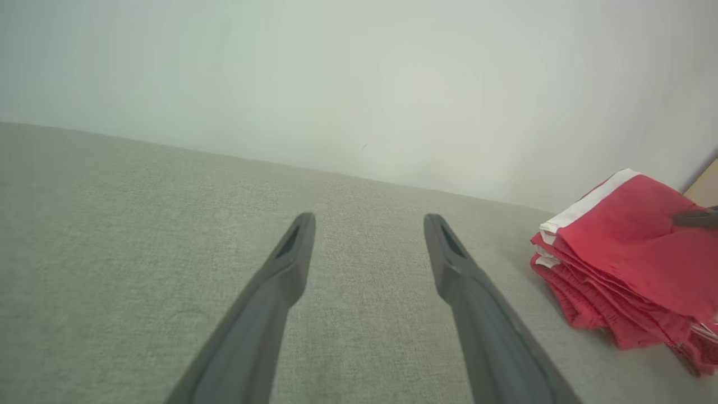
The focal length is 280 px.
The garment at (627, 246) and the spot at pixel (233, 152) differ in depth, and the closer of them is the garment at (627, 246).
Looking through the camera, the spot at pixel (436, 317) is about 0.22 meters away.
The distance between the lens and the spot at pixel (95, 277) is 0.16 meters.
From the lens, the spot at pixel (299, 289) is about 0.09 meters away.
The spot at pixel (325, 278) and the spot at pixel (292, 157) differ in depth, and the closer of them is the spot at pixel (325, 278).
Seen from the camera, the spot at pixel (524, 379) lies at a depth of 0.06 meters.
